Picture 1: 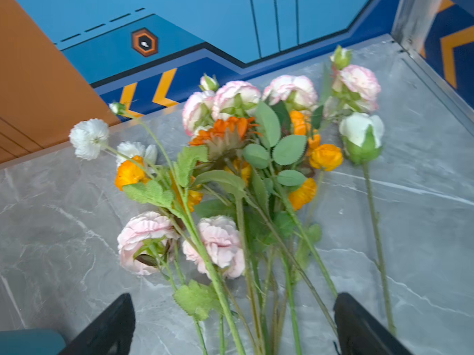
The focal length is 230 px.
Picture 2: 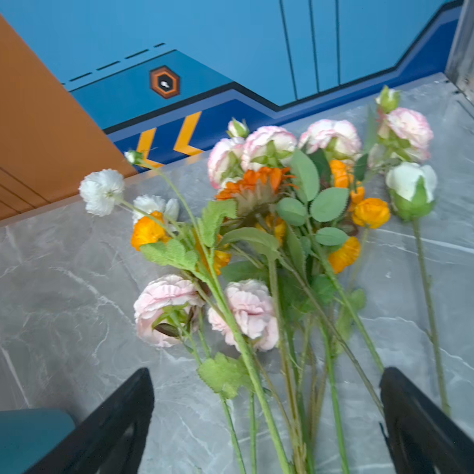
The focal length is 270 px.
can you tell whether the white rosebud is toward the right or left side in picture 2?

left

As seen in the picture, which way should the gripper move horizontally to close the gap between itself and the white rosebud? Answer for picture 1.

left

